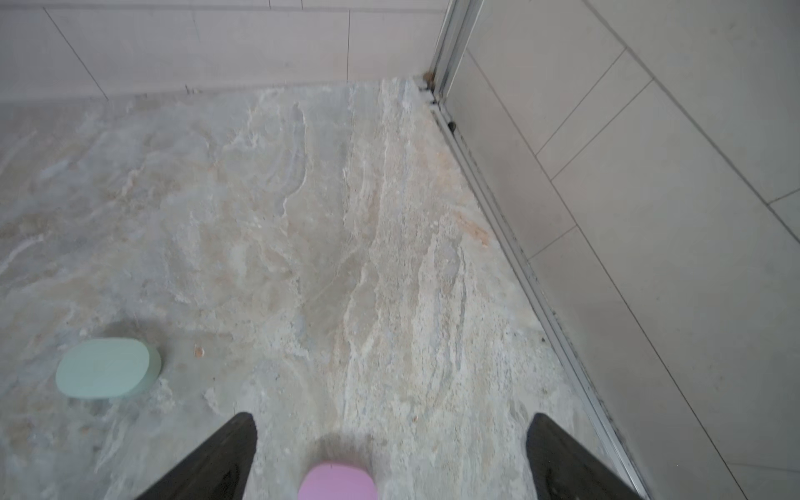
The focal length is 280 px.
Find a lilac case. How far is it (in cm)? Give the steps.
Location: (338, 482)
Endpoints: (303, 481), (373, 481)
Apparent size = 373 − 303 = 70 px
True size ≈ 5.7 cm
Depth = focal length × true size ÷ apparent size = 280 × 5.7 ÷ 70 = 22.8 cm
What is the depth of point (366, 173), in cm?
36.4
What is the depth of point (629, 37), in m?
0.23
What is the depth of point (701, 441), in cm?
24.1
